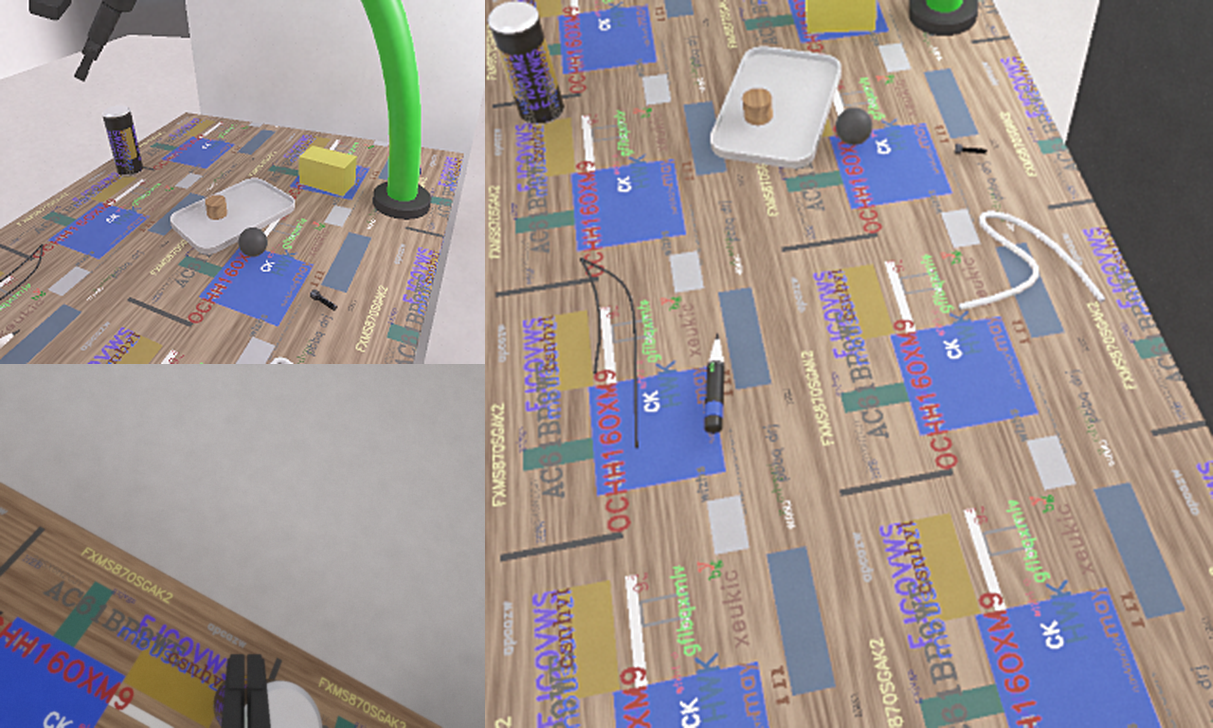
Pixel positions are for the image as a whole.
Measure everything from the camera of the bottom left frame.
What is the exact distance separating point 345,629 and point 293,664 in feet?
3.544

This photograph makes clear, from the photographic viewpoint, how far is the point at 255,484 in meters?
1.480

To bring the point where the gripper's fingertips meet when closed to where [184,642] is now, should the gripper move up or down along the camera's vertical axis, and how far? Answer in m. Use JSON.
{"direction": "down", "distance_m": 0.053}

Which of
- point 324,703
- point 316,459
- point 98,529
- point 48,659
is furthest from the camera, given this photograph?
point 316,459

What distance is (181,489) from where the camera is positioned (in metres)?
1.374

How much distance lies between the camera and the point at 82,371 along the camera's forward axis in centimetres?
150.5

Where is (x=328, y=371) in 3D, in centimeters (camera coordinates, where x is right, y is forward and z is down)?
(57.9, 195.4, -117.3)

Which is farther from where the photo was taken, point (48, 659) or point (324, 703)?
point (324, 703)

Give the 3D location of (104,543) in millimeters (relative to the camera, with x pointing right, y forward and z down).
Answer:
(-155, 325, -3)

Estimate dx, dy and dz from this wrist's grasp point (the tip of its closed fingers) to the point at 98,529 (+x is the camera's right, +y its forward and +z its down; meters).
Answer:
(-0.608, 1.109, -0.118)

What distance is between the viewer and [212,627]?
1.039 ft

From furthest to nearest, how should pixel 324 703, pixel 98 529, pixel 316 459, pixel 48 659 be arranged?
pixel 316 459 > pixel 98 529 > pixel 324 703 > pixel 48 659

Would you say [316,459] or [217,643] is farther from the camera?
[316,459]

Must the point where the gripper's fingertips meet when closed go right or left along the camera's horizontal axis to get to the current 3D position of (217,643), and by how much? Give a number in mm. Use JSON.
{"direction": "left", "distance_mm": 28}

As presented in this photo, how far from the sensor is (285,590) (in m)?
1.300

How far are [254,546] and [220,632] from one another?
3.405 feet

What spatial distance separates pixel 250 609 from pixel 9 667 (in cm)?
101.1

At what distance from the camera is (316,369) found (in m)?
1.938

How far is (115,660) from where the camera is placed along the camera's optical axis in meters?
0.285

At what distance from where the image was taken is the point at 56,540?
314 millimetres

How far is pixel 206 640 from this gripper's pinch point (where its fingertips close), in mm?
213

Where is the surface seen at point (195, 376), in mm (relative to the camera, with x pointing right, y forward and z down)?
(-270, 1668, -974)

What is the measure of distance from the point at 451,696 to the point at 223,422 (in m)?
1.720

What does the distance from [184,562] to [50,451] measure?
792 millimetres

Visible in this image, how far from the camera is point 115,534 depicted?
1225 mm

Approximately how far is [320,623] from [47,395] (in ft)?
5.520
